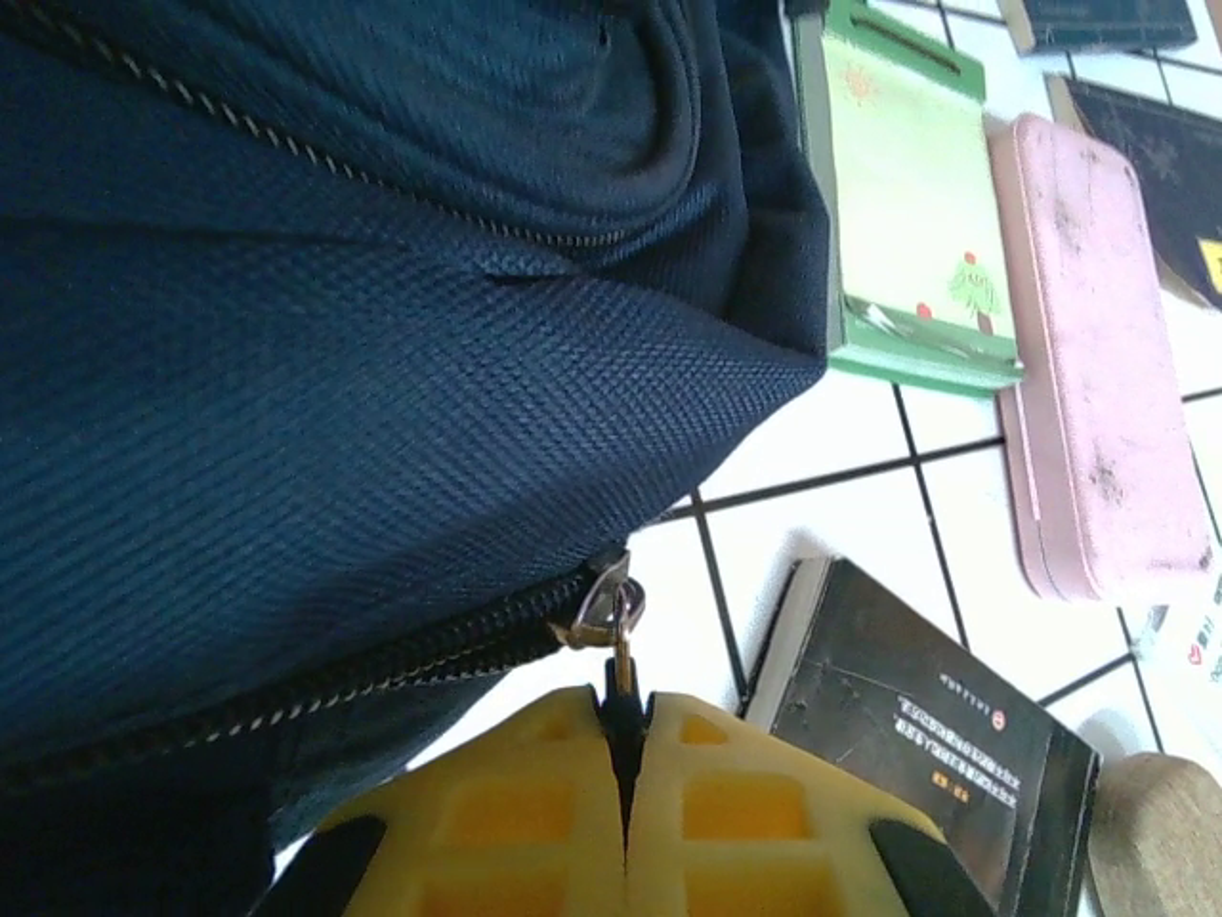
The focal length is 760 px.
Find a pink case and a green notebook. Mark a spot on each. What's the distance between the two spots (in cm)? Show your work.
Pink case: at (1096, 363), depth ≈ 29.5 cm
Green notebook: at (913, 213), depth ≈ 28.4 cm
Offset across the image ≈ 9.5 cm
Depth offset = 29.5 - 28.4 = 1.1 cm
Distance = sqrt(offset across the image^2 + depth offset^2) = sqrt(9.5^2 + 1.1^2) = 9.6 cm
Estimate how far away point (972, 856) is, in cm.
23.2
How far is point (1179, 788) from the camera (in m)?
0.263
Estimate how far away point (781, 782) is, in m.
0.070
